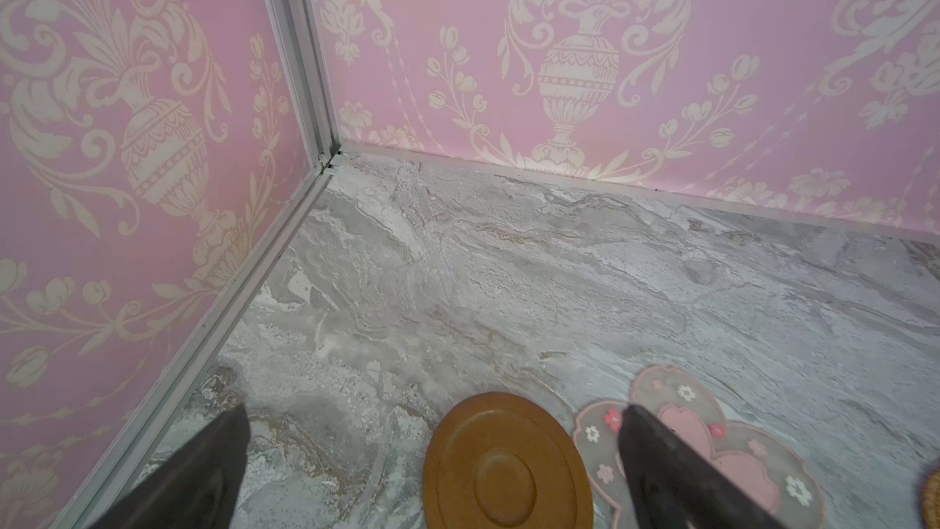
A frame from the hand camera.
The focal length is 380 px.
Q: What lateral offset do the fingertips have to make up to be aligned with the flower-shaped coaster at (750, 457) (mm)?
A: right by 220mm
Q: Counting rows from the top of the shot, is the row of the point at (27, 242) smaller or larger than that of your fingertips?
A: smaller
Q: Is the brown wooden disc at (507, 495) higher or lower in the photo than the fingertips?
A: lower
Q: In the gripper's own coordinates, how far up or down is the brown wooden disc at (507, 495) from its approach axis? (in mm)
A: down by 179mm
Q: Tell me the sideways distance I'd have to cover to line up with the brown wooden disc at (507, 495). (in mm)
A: right by 48mm
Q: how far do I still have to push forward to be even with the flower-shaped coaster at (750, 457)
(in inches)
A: 4.0in
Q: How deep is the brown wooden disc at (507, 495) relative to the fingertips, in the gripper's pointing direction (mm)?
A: 80mm
